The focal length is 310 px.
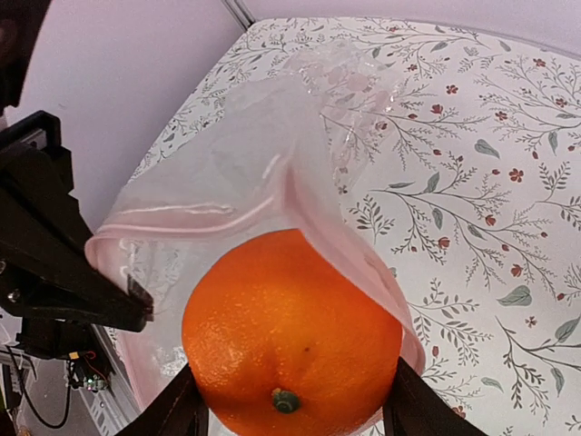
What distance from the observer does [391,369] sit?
76 mm

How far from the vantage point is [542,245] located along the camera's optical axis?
22.4cm

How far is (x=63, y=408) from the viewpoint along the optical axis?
0.412 meters

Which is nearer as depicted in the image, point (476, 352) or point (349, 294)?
point (349, 294)

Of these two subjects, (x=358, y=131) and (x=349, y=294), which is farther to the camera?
(x=358, y=131)

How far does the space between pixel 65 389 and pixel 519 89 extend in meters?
0.889

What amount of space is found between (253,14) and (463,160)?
2.057ft

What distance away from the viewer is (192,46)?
621mm

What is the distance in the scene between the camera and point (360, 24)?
464 millimetres

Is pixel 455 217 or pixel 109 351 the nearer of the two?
pixel 455 217

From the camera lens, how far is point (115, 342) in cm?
41.2

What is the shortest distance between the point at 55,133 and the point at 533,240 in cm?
36.8

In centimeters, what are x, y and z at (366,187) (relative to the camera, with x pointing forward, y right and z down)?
(33.5, 8.2, -3.2)

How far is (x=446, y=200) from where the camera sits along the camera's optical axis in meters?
0.288

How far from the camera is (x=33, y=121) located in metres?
0.105

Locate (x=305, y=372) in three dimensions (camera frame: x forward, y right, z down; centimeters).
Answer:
(6.9, 0.3, 3.8)

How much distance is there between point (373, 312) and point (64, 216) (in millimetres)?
107
